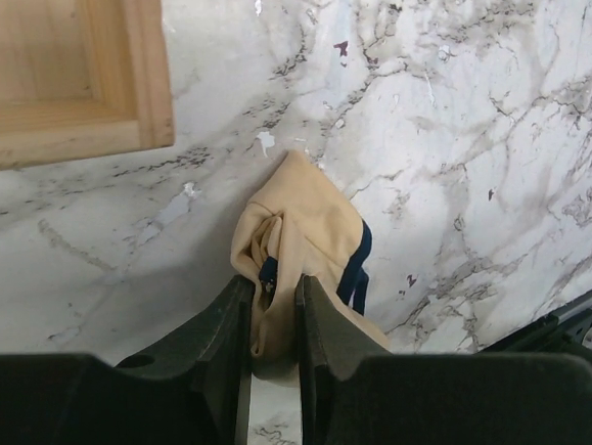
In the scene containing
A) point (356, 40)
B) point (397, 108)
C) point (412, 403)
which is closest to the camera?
point (412, 403)

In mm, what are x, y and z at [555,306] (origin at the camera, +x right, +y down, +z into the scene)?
(263, 85, 401)

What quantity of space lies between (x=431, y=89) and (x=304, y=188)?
0.087 meters

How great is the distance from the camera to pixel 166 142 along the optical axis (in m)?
0.080

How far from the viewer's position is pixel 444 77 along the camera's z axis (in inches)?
7.64

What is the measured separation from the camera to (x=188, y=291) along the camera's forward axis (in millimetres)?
151

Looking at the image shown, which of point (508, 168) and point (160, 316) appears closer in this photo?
point (160, 316)

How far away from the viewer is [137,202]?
0.424 ft

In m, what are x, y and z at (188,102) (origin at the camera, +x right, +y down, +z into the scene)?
(-0.034, -0.038, 0.129)

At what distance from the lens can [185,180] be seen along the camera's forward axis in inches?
5.37

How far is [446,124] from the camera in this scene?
206 millimetres

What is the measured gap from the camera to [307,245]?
0.519 feet

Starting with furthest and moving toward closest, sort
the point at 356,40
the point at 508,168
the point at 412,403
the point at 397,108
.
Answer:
the point at 508,168
the point at 397,108
the point at 356,40
the point at 412,403

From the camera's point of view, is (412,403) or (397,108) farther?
(397,108)

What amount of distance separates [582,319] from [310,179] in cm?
45.2

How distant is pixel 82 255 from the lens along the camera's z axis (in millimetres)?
124

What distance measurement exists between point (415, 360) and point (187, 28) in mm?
121

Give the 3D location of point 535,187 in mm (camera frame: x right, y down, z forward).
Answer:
(172, -25, 287)

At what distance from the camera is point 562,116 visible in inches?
10.89

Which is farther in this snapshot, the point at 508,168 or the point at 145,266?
the point at 508,168

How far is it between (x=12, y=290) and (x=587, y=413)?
0.137m

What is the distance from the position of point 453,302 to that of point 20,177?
0.839 feet

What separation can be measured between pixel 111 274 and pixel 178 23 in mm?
82
